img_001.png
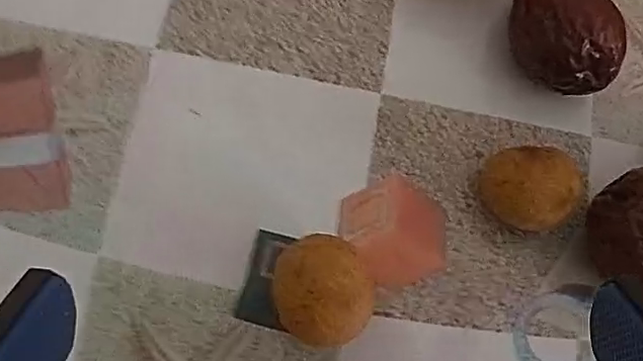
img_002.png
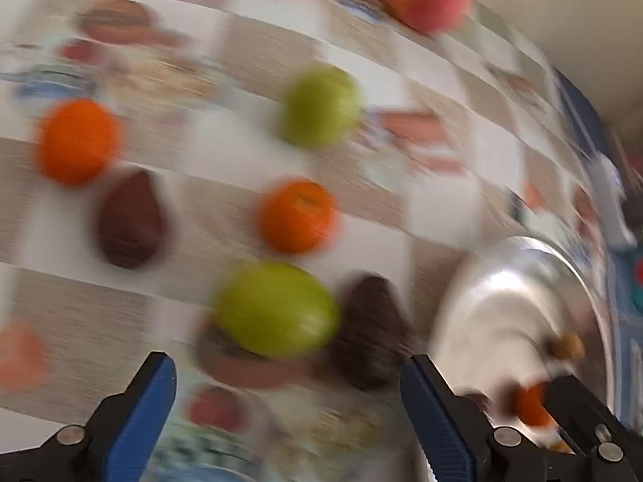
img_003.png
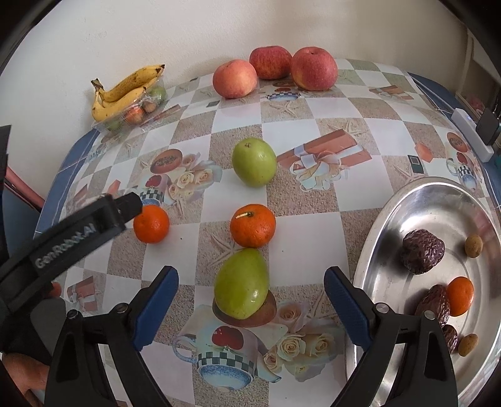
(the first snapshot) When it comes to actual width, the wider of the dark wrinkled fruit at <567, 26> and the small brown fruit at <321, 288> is the dark wrinkled fruit.
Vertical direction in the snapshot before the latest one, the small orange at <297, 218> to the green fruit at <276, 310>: down.
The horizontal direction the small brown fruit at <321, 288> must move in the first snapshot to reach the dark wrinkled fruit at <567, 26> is right.
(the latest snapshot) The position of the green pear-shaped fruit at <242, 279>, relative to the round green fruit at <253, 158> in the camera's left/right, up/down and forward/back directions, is 0.3 inches to the left, 3.5 inches down and 1.1 inches back.
